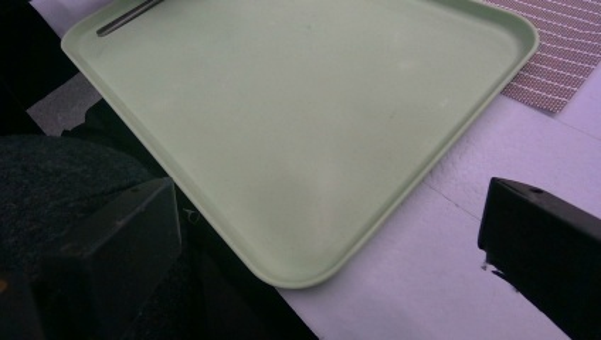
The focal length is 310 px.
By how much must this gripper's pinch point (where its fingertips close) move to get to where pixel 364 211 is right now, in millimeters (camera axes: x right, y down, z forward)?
(31, 19, 74)

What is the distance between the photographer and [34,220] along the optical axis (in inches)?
7.78

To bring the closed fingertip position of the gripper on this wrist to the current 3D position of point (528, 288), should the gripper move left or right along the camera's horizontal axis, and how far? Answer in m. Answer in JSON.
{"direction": "right", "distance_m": 0.049}

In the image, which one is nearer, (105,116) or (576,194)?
(576,194)

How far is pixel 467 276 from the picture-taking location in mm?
162

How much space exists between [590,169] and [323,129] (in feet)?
0.531

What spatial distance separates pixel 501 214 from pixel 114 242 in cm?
9.7

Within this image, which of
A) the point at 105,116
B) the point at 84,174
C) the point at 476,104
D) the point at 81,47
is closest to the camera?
the point at 476,104

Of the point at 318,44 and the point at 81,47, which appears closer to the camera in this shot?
the point at 318,44

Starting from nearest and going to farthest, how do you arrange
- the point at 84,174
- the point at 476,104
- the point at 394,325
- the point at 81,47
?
the point at 394,325
the point at 476,104
the point at 84,174
the point at 81,47

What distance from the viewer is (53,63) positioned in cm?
112.6

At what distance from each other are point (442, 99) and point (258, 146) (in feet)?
0.446

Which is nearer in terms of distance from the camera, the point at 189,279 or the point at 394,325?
the point at 394,325

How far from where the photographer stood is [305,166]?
0.688 feet

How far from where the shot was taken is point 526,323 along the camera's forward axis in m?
0.148

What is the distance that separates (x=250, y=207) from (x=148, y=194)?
126 mm

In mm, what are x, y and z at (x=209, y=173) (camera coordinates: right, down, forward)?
(-65, 3, 220)

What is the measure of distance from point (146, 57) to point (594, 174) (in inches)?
14.29

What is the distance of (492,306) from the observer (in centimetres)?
15.3

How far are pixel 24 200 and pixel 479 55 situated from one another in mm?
339

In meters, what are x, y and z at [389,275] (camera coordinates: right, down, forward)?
(0.049, 0.058, 0.168)

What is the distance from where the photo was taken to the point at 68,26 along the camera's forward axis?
359 mm

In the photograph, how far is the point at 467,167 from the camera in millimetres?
192

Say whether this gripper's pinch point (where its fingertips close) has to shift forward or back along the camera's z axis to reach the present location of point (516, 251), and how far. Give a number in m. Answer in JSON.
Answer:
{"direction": "back", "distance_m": 0.031}

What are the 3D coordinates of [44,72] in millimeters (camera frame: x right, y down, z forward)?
(-939, -356, 1125)

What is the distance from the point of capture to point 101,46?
324 mm

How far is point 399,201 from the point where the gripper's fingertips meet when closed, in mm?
83
